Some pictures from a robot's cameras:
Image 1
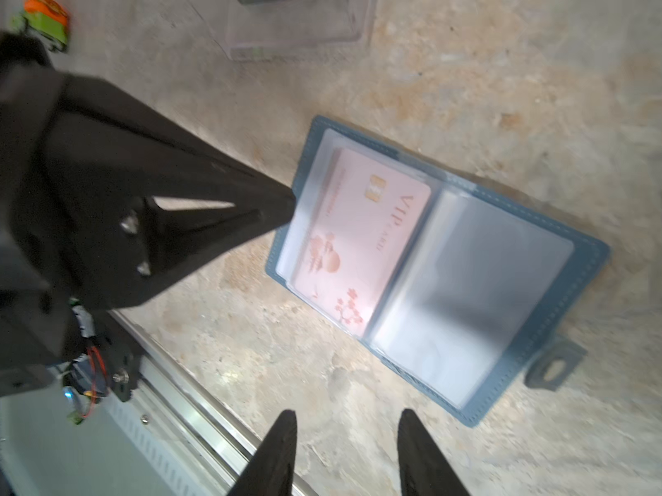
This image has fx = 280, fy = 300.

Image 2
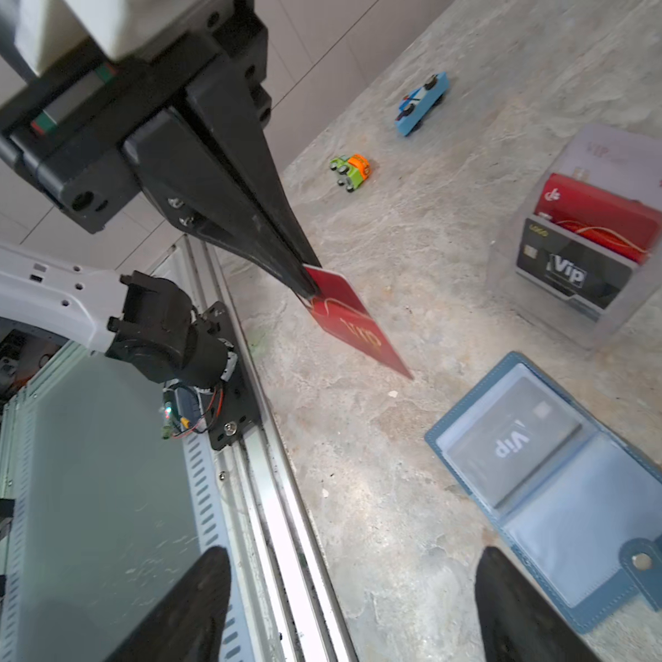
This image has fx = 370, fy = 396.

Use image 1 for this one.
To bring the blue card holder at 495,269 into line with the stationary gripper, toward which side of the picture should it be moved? Left.
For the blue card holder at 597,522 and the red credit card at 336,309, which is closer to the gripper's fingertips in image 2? The red credit card.
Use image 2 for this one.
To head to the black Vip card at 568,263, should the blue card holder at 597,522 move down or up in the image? Up.
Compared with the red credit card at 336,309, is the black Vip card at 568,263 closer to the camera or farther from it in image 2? Farther.
